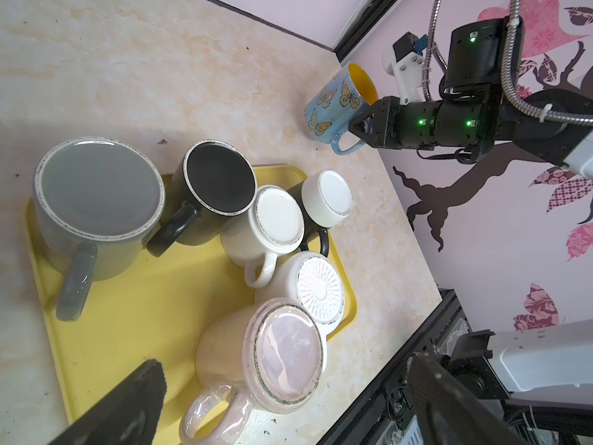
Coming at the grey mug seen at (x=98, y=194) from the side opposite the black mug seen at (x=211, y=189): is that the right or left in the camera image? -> left
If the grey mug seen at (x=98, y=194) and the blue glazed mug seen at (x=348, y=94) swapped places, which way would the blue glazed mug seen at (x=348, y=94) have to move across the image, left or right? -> left
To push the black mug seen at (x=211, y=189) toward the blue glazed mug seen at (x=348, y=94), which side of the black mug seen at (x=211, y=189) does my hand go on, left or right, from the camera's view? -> left
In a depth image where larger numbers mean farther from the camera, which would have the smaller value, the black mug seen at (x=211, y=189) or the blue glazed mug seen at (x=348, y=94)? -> the black mug
